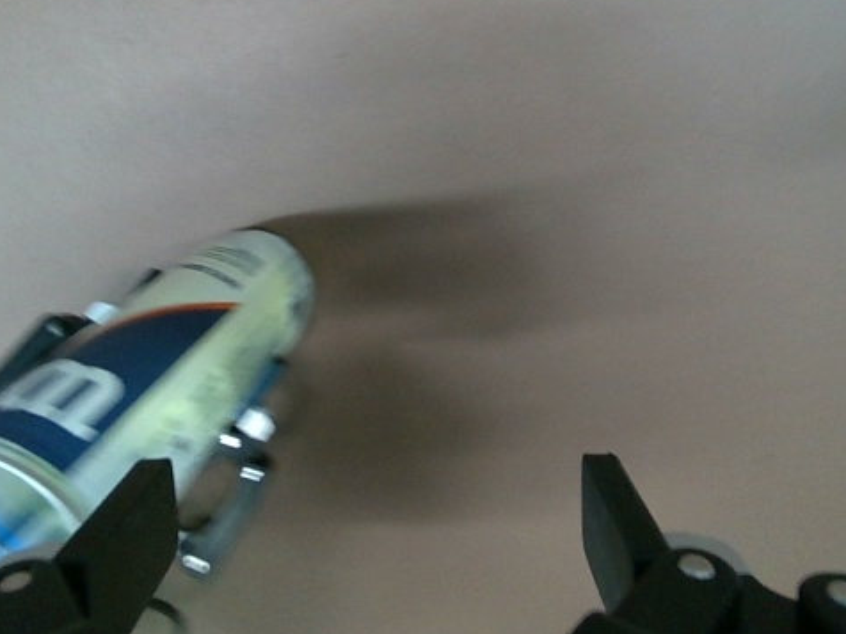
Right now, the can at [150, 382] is 5.2 in from the gripper tips.
